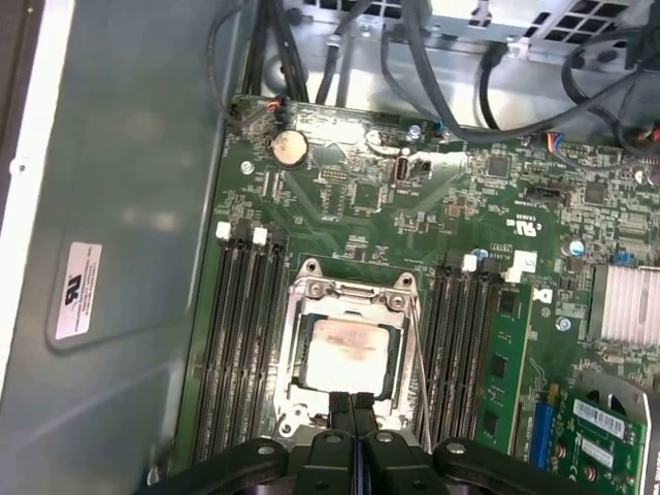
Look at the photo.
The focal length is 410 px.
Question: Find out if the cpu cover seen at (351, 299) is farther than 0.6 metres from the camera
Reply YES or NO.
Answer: NO

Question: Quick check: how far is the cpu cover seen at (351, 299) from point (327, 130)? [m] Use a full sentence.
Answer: Measured point to point, the cpu cover seen at (351, 299) and point (327, 130) are 0.100 metres apart.

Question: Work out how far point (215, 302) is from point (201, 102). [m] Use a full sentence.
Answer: Between point (215, 302) and point (201, 102), the distance is 0.108 metres.

